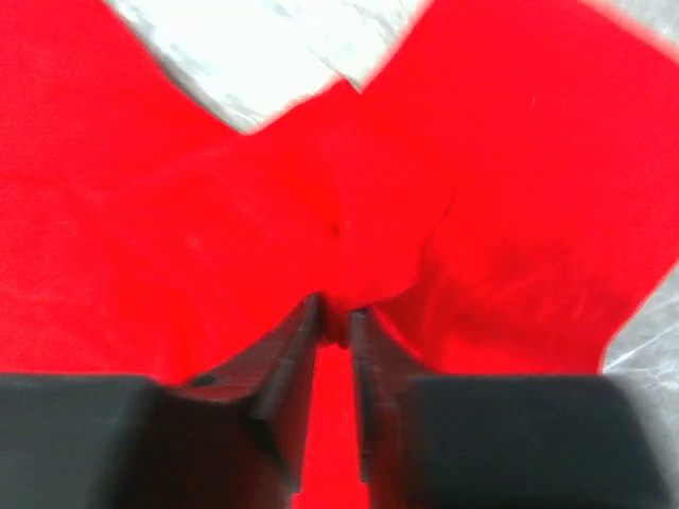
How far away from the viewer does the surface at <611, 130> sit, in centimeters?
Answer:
approx. 18.4 centimeters
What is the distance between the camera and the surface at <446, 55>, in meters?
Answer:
approx. 0.180 meters
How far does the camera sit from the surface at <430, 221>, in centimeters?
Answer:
approx. 19.7 centimeters
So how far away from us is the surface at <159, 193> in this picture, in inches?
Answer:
approx. 7.9 inches
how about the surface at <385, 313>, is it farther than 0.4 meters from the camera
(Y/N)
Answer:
N
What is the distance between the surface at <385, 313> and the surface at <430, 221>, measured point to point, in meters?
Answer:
approx. 0.051 meters
